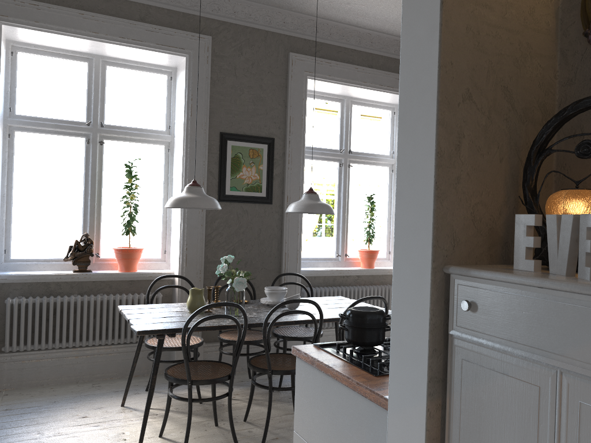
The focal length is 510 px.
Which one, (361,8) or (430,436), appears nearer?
(430,436)

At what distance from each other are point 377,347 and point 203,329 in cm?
133

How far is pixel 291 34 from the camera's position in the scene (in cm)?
483

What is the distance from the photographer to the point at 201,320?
2912mm

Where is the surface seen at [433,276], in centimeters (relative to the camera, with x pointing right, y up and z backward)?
(31, -14, -135)

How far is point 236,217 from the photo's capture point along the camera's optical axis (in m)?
4.61

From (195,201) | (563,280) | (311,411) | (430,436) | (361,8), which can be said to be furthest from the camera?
(361,8)

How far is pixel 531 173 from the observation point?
4.64ft

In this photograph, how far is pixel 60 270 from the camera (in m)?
4.29

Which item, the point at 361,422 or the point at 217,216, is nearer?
the point at 361,422

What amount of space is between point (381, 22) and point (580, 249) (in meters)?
4.21

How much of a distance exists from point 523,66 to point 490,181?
363 mm

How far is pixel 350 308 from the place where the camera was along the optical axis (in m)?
2.16

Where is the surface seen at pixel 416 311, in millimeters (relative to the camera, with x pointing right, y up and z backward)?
(272, -245, -1398)

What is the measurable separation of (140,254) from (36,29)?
75.6 inches

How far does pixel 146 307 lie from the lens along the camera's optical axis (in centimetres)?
372

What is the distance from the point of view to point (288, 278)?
4.83 metres

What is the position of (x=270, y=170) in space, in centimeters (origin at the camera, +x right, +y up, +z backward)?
(-43, 47, -474)

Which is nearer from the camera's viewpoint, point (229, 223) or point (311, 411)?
point (311, 411)

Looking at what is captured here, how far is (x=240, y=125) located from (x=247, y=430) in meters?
2.58

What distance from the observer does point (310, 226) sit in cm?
939

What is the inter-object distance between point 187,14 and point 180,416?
3.25 m

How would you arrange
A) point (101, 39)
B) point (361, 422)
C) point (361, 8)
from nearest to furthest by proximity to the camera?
1. point (361, 422)
2. point (101, 39)
3. point (361, 8)
